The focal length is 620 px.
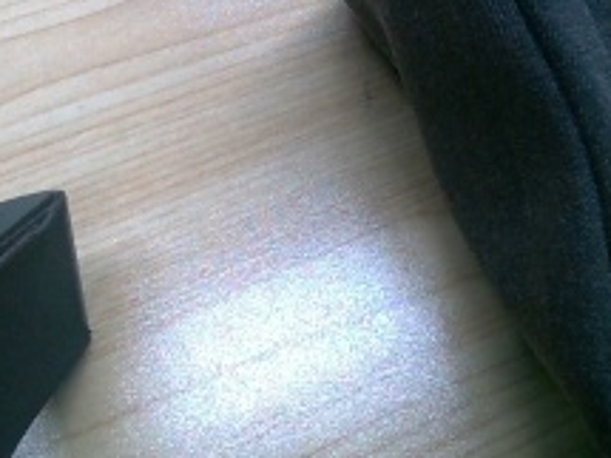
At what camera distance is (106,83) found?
11.7 centimetres

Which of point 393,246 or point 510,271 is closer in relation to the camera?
point 510,271

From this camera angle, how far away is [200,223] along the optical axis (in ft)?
0.343

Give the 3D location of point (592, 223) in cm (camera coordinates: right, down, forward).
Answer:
(3.1, -0.1, 6.5)

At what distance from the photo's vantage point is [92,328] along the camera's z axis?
0.323 feet

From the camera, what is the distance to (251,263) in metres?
0.101

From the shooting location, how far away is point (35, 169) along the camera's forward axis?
0.110 metres

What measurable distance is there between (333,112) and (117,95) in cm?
4.0

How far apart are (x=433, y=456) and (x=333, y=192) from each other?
4.5 centimetres

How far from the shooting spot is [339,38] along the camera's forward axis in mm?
119

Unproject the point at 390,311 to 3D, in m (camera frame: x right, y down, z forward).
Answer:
(0.014, 0.013, 0.097)

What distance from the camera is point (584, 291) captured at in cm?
6.6

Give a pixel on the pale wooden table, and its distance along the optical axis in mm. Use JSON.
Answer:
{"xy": [95, 98], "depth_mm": 115}

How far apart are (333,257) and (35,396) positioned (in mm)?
47

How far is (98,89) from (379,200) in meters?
0.056

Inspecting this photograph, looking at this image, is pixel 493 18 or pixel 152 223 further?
pixel 152 223

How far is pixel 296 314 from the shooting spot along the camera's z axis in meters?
0.098
